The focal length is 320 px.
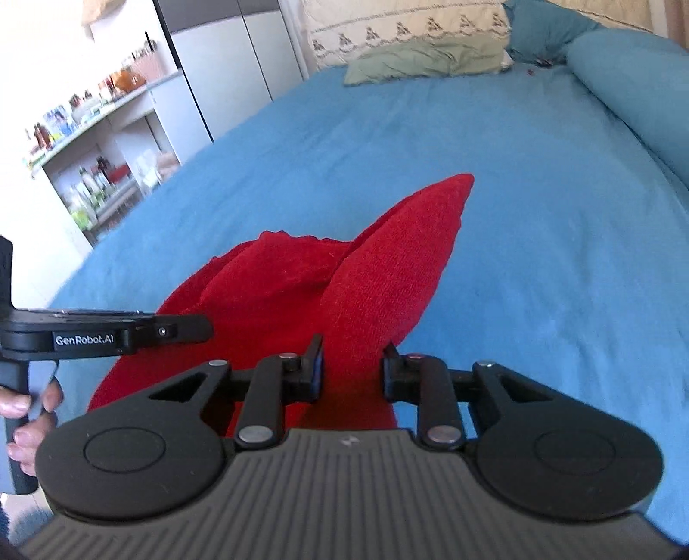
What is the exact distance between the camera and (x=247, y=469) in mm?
48

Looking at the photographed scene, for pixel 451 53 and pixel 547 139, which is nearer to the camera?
pixel 547 139

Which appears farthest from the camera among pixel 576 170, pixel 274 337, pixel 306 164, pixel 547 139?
pixel 306 164

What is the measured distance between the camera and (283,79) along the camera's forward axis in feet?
4.81

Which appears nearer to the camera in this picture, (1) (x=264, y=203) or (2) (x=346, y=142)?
(1) (x=264, y=203)

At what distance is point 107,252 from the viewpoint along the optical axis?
0.52 metres

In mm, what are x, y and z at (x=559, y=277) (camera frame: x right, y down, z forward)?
(188, 6, 241)

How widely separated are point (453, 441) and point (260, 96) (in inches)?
63.93

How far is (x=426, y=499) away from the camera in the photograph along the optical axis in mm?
42

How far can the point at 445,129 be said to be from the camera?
55.9cm

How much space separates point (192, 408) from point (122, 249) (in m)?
0.60

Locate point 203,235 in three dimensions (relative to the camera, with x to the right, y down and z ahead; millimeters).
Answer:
(-227, -55, 455)

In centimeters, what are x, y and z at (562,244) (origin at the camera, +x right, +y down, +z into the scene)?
(21.2, -2.6, 26.6)

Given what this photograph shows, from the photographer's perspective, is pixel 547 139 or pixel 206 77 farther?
pixel 206 77

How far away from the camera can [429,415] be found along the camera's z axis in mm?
64

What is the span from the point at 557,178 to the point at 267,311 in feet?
1.29

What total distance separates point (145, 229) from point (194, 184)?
167mm

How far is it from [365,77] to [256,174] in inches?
29.15

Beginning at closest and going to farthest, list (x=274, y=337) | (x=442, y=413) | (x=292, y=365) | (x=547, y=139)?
1. (x=442, y=413)
2. (x=292, y=365)
3. (x=274, y=337)
4. (x=547, y=139)

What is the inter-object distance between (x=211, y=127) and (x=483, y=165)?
1.11 m

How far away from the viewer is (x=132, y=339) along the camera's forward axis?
16.4cm

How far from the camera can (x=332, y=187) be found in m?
0.47

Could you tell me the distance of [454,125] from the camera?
568 mm
